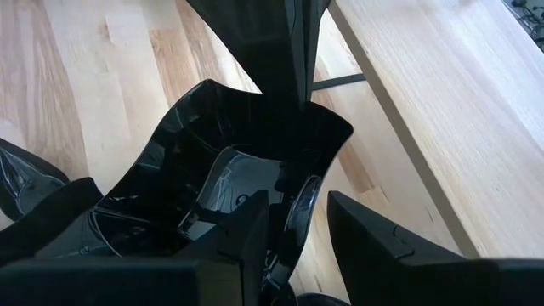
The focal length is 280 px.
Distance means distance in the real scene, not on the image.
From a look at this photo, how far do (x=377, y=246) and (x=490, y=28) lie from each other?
287 mm

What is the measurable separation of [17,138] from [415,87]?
0.361 meters

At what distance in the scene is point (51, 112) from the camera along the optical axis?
0.924ft

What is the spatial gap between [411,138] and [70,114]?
0.323 m

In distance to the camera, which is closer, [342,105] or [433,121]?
[433,121]

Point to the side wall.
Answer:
(304,200)

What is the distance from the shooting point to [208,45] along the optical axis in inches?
14.07

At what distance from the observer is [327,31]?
0.416m

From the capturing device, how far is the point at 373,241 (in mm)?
68

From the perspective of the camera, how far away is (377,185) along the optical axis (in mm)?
333

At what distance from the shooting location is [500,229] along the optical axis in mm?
169

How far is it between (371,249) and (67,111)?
1.086 ft

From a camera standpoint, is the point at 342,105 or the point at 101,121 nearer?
the point at 101,121

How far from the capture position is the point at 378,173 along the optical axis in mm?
340

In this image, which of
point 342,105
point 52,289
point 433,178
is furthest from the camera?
point 342,105

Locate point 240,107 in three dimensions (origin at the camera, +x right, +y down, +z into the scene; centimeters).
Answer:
(-1.4, -2.0, 11.7)

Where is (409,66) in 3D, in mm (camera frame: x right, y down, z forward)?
(103, -66, 205)

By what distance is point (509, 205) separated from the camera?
177mm

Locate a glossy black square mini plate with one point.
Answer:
(229, 145)
